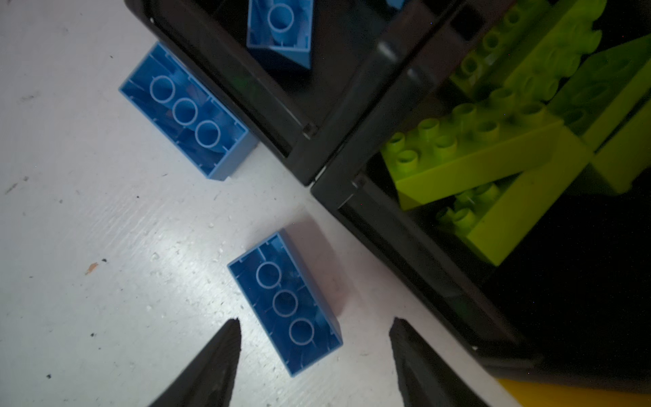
**Determine whether the blue lego near (213, 139) is positioned to the right of the gripper in the frame.**
No.

**What is the distance that the fingertips are from the blue brick near (279, 33)? Round it.**
Around 5 inches.

